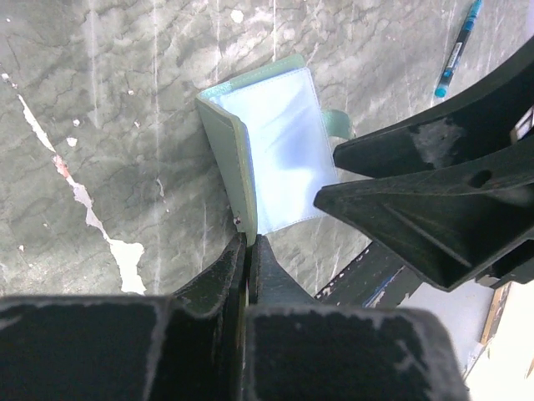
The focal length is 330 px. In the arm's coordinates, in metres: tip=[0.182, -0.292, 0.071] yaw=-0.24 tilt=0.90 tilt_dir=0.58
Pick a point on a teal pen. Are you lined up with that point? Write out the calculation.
Teal pen: at (468, 25)
Going straight down, the gripper lands at: (200, 213)
Error right in the image ≈ 0.316 m
Error up in the image ≈ 0.148 m
Image right, in the arm's axes = (cos(yaw), sin(yaw)) = (cos(-0.24), sin(-0.24)) = (0.971, -0.238)
Image up, in the arm's axes = (-sin(yaw), cos(yaw)) = (0.238, 0.971)
Move = error right · image right + error up · image up = 0.316 · (0.971, -0.238) + 0.148 · (0.238, 0.971) = (0.342, 0.069) m
New position = tip + move = (0.182, -0.292) + (0.342, 0.069) = (0.524, -0.223) m
Distance to move = √(0.342² + 0.069²) = 0.349 m
Lined up (within 0.02 m)? 0.349 ≥ 0.02, so no
